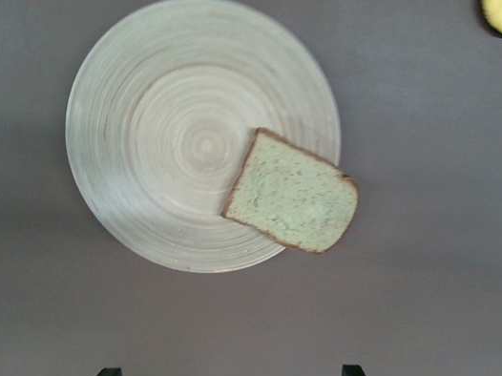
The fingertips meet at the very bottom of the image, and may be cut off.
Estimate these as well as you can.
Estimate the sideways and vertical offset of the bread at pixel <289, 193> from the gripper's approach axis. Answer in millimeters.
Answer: Move 47 millimeters to the right and 85 millimeters up.
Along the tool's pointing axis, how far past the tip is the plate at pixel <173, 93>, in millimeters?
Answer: Roughly 273 millimeters ahead of the tips.
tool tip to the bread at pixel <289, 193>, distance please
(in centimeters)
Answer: 29.3 centimeters from the fingertips.
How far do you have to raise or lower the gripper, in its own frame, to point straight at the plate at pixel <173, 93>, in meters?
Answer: In the gripper frame, the vertical correction needed to align with the plate at pixel <173, 93> is 0.198 meters up.
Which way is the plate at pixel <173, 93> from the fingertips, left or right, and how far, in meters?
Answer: That's 0.086 meters to the left.
